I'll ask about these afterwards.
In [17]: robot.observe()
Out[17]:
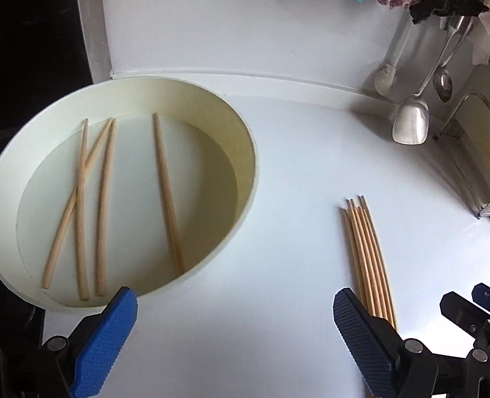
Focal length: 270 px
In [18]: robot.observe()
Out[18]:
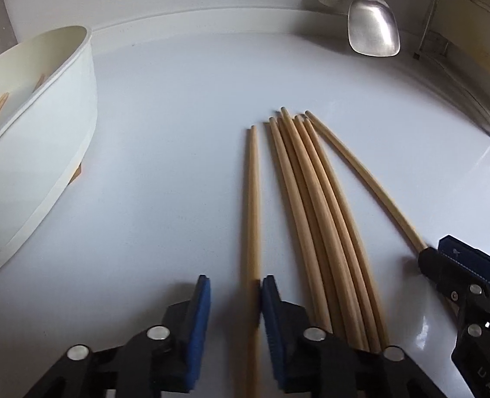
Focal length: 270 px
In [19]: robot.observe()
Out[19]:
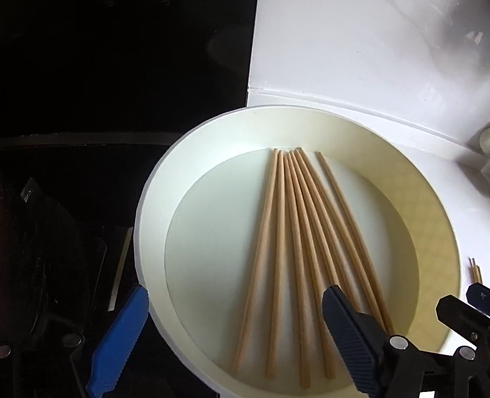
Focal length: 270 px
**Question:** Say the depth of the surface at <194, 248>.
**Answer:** 22.8 cm.

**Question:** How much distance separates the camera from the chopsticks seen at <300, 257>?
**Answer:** 22.8 cm.

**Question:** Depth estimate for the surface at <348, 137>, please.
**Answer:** 28.8 cm.

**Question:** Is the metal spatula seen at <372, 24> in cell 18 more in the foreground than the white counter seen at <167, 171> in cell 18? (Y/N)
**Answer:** N.

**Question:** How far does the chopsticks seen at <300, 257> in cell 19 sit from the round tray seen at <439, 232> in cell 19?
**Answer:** 15.4 cm.

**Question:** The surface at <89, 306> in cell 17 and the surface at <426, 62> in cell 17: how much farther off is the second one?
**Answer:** 18.9 cm.

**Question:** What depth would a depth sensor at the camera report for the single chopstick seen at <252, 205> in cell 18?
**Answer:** 15.6 cm.

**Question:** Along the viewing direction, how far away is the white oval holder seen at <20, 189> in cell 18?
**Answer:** 10.5 cm.

